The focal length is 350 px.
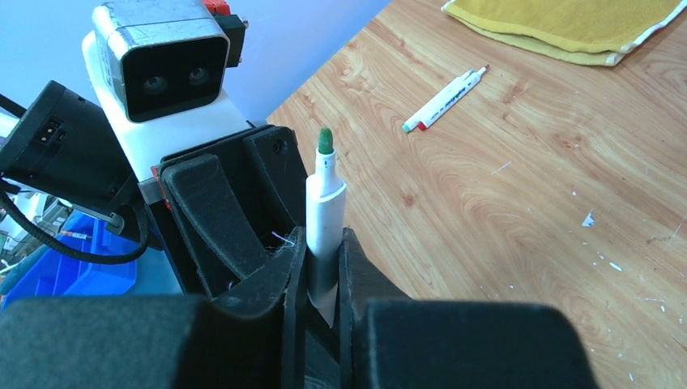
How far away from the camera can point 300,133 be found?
0.577m

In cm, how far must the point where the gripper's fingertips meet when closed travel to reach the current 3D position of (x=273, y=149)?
4.7

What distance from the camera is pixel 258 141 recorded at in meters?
0.154

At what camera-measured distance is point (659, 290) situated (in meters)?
0.255

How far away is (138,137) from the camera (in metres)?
0.146

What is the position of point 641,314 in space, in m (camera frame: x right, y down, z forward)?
(0.222, 0.090, 0.255)

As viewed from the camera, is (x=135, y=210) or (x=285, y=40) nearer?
(x=135, y=210)

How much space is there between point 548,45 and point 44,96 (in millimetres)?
455

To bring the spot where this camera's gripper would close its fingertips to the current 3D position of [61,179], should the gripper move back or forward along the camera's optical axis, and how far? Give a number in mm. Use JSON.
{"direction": "forward", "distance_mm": 30}

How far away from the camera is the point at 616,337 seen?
0.256 m

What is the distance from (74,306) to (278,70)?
2.121ft

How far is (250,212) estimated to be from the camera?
6.44 inches

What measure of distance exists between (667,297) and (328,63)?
0.548 m

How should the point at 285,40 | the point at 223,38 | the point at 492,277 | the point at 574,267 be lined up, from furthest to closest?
the point at 285,40 → the point at 492,277 → the point at 574,267 → the point at 223,38

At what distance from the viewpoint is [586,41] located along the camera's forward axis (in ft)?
1.184

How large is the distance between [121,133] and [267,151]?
0.201ft

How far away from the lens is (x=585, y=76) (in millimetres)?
356

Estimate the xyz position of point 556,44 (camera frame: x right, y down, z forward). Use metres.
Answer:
(0.237, -0.162, 0.379)

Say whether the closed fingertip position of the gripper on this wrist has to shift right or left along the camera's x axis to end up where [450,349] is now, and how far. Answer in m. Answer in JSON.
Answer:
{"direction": "right", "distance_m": 0.016}

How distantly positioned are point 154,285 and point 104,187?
1.609ft

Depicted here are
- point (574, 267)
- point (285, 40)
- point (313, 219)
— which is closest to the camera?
point (313, 219)

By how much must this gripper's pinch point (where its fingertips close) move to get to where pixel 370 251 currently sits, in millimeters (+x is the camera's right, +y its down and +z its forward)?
(41, 49, 256)

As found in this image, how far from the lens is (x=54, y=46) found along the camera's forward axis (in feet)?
1.593

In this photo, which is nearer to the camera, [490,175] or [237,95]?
[490,175]

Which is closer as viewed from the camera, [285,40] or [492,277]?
[492,277]

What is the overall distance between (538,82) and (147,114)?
392 mm

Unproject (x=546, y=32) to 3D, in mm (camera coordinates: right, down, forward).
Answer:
(235, -182, 392)
